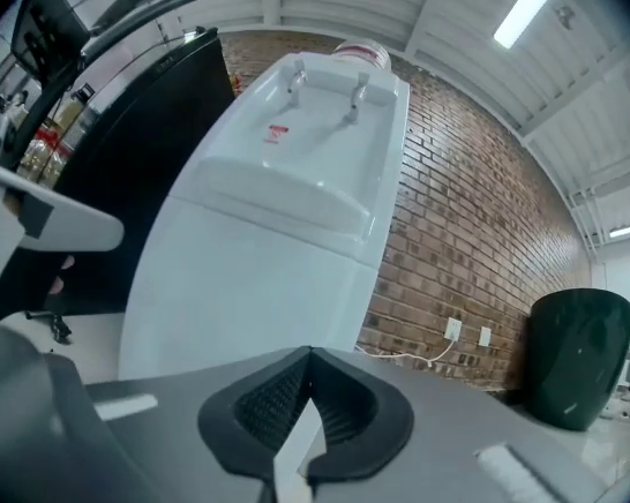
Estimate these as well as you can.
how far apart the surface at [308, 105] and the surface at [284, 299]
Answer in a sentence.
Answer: It comes to 33.9 cm.
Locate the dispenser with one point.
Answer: [276, 240]
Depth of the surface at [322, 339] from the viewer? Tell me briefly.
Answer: Roughly 17.6 cm.
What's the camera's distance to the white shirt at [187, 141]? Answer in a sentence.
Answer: No white shirt in view, so I can't say.
